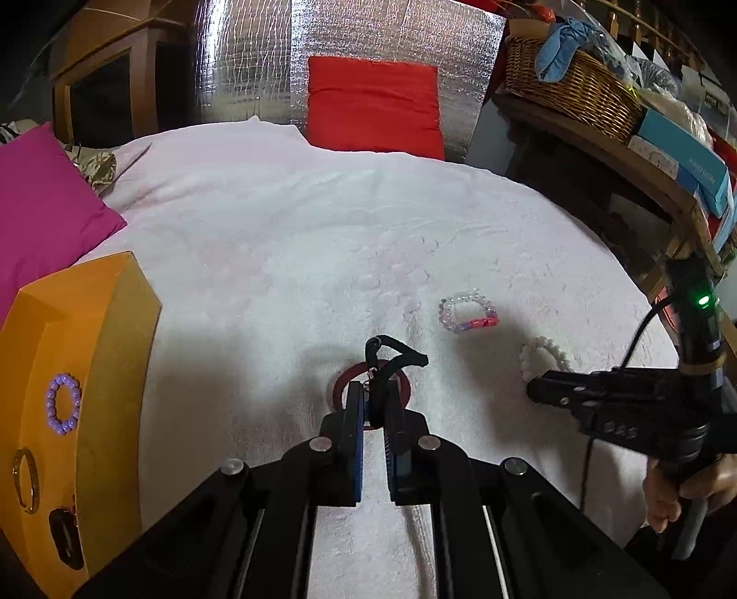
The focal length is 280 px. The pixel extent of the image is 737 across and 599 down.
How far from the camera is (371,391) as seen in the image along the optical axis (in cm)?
12.2

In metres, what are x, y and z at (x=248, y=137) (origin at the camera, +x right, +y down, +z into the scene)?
(-0.236, -0.352, 0.440)

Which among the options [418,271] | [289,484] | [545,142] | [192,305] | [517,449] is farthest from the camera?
[545,142]

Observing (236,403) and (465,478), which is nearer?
(465,478)

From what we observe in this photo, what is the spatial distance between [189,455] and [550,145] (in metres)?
1.293

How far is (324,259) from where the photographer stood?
0.275 meters

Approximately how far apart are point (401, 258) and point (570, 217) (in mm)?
564

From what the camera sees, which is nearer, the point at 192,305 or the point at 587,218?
the point at 192,305

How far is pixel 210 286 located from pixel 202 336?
5.9 cm

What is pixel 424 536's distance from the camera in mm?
128

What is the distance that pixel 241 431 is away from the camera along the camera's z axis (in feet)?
0.514

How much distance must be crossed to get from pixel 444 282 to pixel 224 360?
0.211 meters

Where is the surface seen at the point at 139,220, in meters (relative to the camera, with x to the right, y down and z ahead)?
(-0.365, -0.153, 0.323)

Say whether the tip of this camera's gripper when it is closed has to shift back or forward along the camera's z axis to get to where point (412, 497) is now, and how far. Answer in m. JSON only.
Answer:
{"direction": "back", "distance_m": 0.064}

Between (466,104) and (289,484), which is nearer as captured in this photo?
(289,484)

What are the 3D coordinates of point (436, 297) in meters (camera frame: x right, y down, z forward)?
(0.064, -0.018, 0.257)

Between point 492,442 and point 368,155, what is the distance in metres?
0.561

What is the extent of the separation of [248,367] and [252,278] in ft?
0.312

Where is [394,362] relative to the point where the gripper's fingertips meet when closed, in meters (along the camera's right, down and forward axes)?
(0.014, -0.011, 0.012)

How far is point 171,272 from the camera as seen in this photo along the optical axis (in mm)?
241

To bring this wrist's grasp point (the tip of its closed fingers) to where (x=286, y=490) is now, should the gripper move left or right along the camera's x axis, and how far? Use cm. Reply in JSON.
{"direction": "left", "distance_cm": 2.0}

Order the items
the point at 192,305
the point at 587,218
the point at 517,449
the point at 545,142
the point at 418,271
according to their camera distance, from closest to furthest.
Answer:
the point at 517,449 → the point at 192,305 → the point at 418,271 → the point at 587,218 → the point at 545,142

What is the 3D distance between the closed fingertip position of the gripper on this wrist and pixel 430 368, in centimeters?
8.9

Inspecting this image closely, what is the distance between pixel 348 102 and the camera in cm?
62.1

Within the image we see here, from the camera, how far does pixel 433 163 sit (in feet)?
1.884

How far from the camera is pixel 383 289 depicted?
25.6 centimetres

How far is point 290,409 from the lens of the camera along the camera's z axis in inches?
6.80
